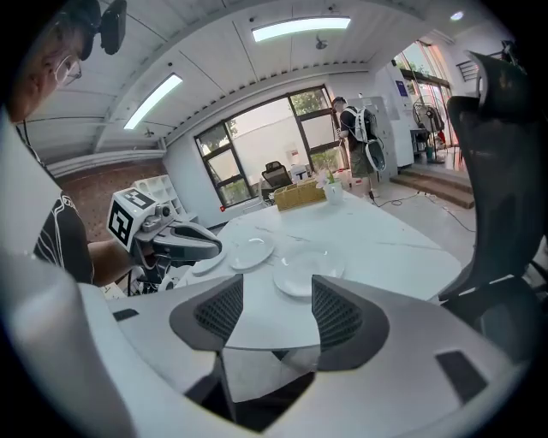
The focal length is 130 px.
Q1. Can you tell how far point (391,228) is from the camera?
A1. 0.26 meters.

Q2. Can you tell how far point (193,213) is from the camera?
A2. 3.23 meters.

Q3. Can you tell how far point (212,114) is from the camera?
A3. 2.40 meters.

